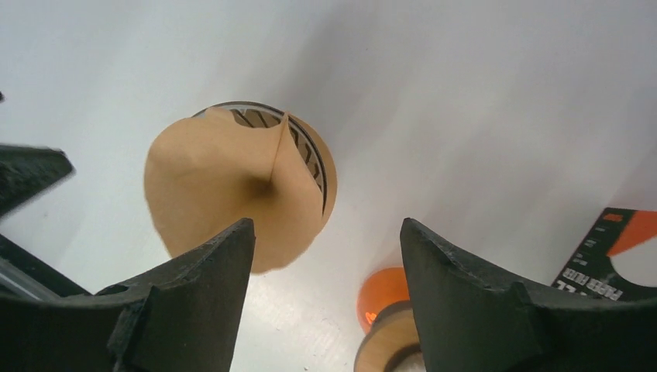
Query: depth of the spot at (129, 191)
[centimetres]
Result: Roughly 38 cm.
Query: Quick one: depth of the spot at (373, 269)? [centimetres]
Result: Roughly 38 cm.
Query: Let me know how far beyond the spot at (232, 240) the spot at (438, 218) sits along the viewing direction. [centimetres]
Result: Roughly 25 cm.
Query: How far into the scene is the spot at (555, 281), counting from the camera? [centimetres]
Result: Roughly 36 cm.
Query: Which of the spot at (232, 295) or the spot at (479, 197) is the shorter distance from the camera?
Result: The spot at (232, 295).
